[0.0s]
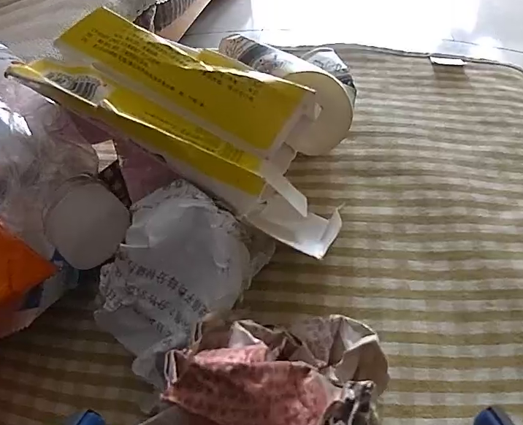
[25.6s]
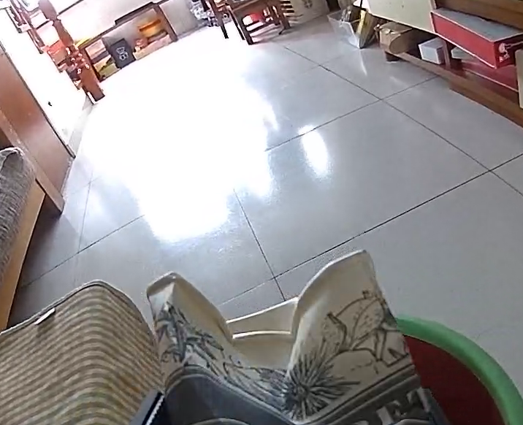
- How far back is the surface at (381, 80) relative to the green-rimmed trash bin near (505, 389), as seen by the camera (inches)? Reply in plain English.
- The extra depth of the surface at (381, 80) over the green-rimmed trash bin near (505, 389) is 57.0 inches.
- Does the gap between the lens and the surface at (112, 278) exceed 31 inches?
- yes
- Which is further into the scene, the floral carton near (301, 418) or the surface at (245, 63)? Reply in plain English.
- Of the floral carton near (301, 418) and the surface at (245, 63), the one with the larger depth is the surface at (245, 63).
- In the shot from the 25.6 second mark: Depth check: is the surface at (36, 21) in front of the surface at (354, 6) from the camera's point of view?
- no
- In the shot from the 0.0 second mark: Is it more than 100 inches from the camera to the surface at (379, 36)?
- no
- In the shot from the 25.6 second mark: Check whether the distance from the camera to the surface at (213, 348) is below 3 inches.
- no
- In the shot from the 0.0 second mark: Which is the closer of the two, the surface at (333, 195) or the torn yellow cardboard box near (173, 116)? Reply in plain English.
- The nearer to the camera, of the surface at (333, 195) and the torn yellow cardboard box near (173, 116), is the torn yellow cardboard box near (173, 116).
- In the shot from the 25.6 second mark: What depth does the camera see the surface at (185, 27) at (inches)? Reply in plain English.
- Seen from the camera, the surface at (185, 27) lies at a depth of 168.6 inches.
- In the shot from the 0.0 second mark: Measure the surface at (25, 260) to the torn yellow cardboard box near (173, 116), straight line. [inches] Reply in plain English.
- Measured point to point, the surface at (25, 260) and the torn yellow cardboard box near (173, 116) are 3.2 inches apart.
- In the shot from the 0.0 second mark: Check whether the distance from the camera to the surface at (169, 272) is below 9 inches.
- yes
